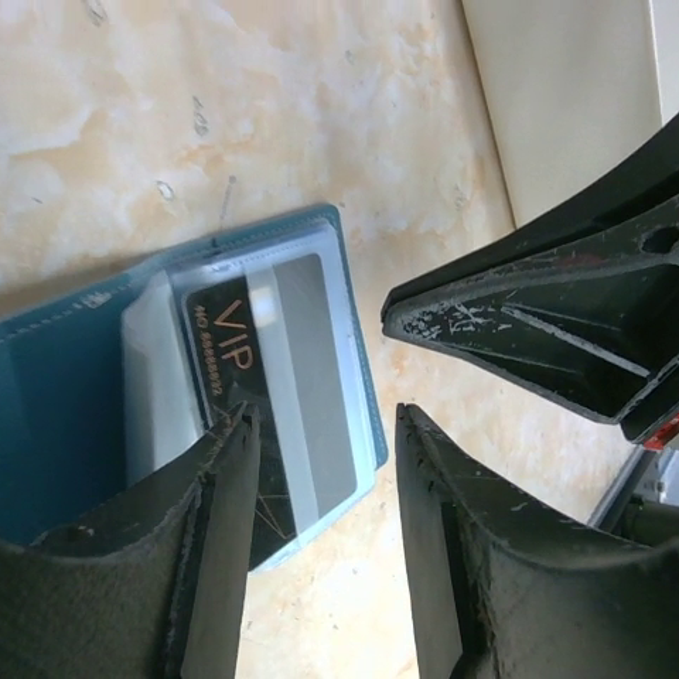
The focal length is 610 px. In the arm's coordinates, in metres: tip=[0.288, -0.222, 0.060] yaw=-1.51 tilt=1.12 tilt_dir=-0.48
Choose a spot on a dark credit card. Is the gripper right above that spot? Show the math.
Dark credit card: pixel (225, 350)
Going straight down, the gripper lands at: (201, 405)
Offset right in the picture: about -0.006 m (measured parallel to the ground, though from here the point appears right of the landing spot)
Offset up in the picture: about 0.016 m
Picture right, in the arm's axes = (cos(yaw), sin(yaw)) = (cos(-1.51), sin(-1.51)) = (0.061, -0.998)
Picture up, in the arm's axes = (-sin(yaw), cos(yaw)) = (0.998, 0.061)
Move = offset right * picture right + offset up * picture up = -0.006 * (0.061, -0.998) + 0.016 * (0.998, 0.061) = (0.016, 0.007) m
Goal = tip + move = (0.288, -0.222) + (0.016, 0.007) = (0.304, -0.215) m
Distance to move = sqrt(0.016^2 + 0.007^2) = 0.017 m
Lined up (within 0.02 m)? 0.017 < 0.02, so yes
